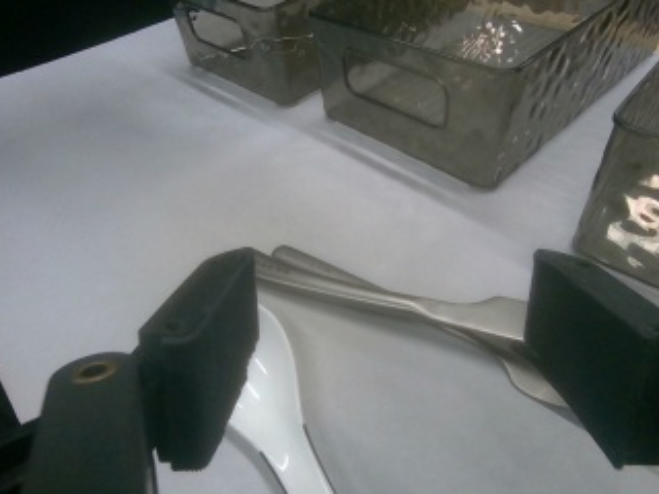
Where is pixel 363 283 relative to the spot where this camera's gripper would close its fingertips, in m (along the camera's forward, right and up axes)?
(0.118, 0.003, -0.012)

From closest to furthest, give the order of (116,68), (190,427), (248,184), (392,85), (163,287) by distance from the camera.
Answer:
(190,427) < (163,287) < (392,85) < (248,184) < (116,68)

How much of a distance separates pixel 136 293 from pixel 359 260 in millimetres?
121

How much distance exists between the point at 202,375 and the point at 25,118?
1.412ft

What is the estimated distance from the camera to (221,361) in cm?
7.5

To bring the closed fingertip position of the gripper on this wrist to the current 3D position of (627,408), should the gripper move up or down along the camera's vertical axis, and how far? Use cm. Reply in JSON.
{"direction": "down", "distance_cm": 2.0}

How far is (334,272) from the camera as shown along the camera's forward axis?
23.7cm

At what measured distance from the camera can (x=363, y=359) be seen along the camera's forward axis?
0.201 m

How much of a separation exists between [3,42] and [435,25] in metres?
0.544

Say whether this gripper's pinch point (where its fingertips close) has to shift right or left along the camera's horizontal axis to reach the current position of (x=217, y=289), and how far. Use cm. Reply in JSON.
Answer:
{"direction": "left", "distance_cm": 3.4}

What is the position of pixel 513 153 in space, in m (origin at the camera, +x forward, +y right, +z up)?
(0.261, 0.110, 0.056)

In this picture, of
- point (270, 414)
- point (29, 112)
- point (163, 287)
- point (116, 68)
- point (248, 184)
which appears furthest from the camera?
point (116, 68)

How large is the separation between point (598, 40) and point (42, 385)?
359 mm

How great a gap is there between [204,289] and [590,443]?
16.3 cm

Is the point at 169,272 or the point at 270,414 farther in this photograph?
the point at 169,272

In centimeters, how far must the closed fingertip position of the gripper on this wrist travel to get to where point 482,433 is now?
10.1

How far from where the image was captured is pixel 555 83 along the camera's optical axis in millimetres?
252

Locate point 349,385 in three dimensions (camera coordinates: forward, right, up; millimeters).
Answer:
(194, 9, -60)

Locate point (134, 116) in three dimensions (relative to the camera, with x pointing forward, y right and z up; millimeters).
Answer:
(381, -162, 109)

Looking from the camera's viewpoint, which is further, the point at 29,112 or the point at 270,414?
the point at 29,112

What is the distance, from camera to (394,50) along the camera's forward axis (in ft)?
0.836

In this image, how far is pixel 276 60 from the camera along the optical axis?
0.337m

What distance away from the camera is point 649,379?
0.066 metres

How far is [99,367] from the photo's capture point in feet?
0.218

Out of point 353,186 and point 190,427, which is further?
point 353,186

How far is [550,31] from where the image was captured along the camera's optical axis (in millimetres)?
413

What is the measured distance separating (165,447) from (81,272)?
8.85 inches
